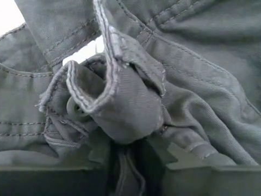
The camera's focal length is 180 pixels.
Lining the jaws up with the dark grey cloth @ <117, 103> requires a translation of six millimetres to the left and twenty-nine millimetres up.
